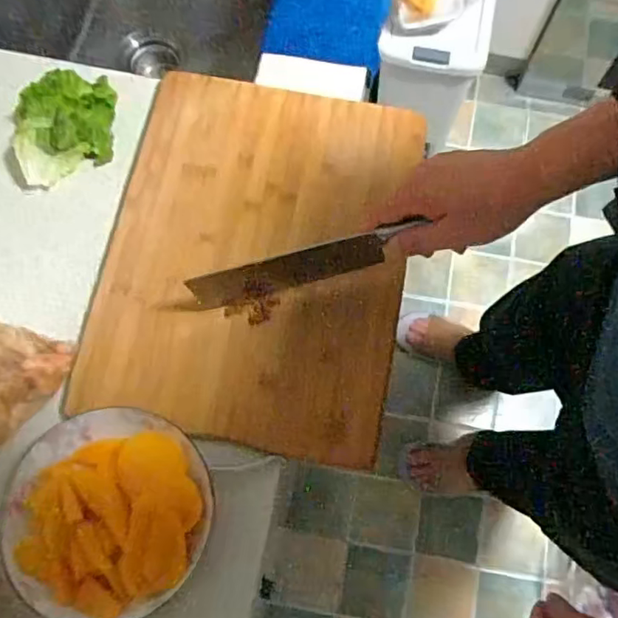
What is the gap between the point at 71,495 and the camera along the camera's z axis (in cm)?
49.2

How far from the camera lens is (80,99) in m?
0.633

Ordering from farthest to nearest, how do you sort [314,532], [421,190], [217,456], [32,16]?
[314,532] > [32,16] > [217,456] > [421,190]

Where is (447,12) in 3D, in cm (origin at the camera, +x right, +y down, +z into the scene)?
(26.6, -56.6, 105.8)

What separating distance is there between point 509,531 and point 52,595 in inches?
42.54

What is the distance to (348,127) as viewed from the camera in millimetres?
608

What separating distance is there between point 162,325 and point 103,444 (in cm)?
12.0

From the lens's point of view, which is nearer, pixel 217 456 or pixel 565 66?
pixel 217 456

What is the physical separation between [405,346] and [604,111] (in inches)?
38.58

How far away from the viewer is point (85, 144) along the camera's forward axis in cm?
62.6

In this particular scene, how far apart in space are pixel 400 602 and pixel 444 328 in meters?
0.629

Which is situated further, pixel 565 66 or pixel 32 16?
pixel 565 66

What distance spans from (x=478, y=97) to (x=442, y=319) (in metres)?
0.661

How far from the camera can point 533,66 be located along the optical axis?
1548 millimetres

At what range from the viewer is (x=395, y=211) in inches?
18.66

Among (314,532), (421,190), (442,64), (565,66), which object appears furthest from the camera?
(565,66)

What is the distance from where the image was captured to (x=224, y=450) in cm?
53.1

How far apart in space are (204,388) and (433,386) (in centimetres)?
91.1

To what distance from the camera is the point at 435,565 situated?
4.170ft

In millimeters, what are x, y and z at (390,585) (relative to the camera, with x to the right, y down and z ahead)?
(186, 623, 1258)

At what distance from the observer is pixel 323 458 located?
1.738 feet

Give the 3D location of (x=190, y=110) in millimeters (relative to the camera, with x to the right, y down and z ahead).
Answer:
(-125, -212, 611)
